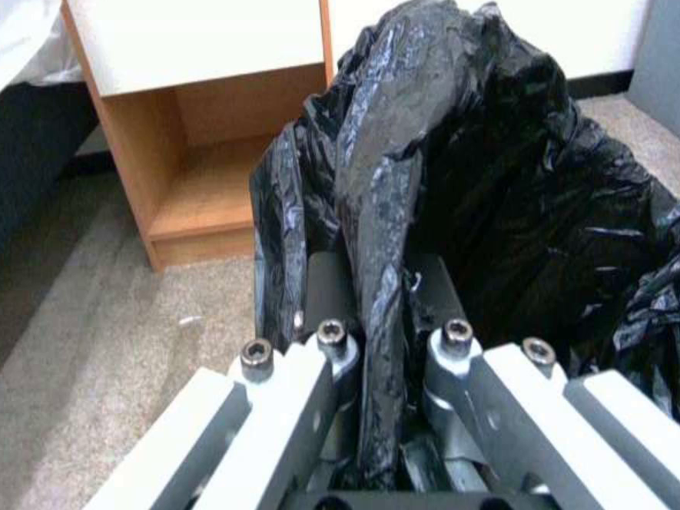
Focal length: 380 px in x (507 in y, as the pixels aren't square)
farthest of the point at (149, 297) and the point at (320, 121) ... The point at (149, 297).
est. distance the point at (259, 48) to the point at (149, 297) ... 40.3 cm.
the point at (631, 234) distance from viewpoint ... 20.8 cm.
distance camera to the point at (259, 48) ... 56.3 cm.
